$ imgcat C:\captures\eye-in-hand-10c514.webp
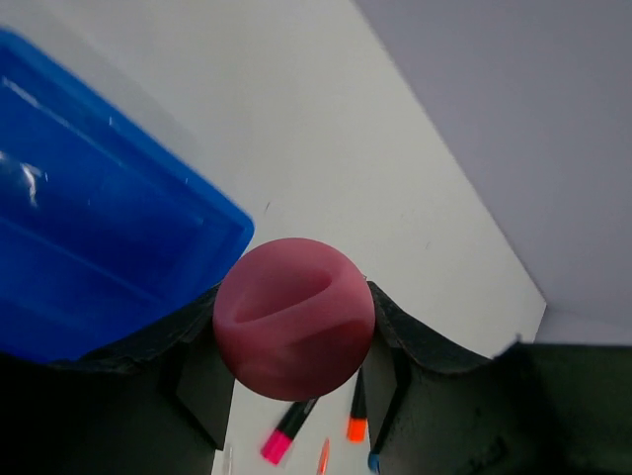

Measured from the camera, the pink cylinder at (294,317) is 3.9 inches away.
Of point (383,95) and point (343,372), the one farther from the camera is point (383,95).
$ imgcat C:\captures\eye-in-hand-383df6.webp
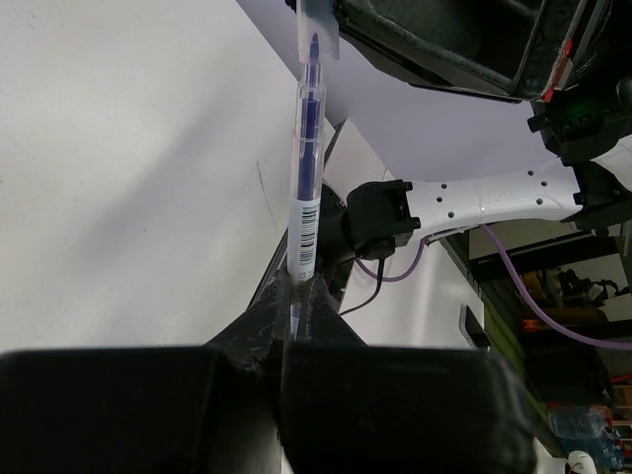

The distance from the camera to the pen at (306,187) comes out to 4.5 inches.
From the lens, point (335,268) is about 22.0 inches away.
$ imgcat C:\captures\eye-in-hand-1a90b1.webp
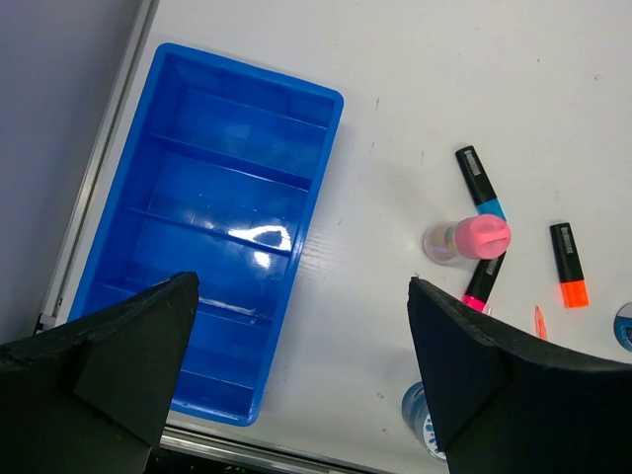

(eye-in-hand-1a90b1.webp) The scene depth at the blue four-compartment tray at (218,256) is 18.0 inches.
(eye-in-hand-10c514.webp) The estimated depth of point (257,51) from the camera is 15.2 inches.
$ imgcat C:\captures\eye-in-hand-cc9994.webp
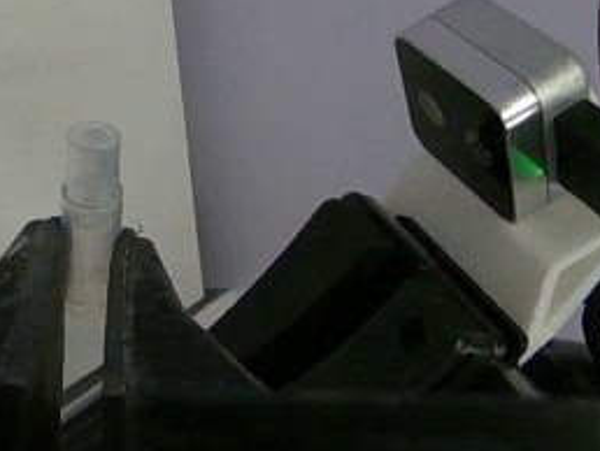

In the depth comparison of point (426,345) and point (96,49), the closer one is point (426,345).
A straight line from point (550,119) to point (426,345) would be 2.2 inches long.
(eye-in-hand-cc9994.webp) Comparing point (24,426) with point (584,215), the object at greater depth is point (584,215).
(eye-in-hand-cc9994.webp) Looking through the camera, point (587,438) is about 1.5 inches away.
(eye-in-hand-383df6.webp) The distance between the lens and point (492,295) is 146.8 inches.
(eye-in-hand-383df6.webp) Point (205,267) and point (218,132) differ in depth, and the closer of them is point (205,267).
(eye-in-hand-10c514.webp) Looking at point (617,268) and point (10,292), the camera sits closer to point (10,292).
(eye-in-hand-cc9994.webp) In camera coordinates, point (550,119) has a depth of 8.2 inches.
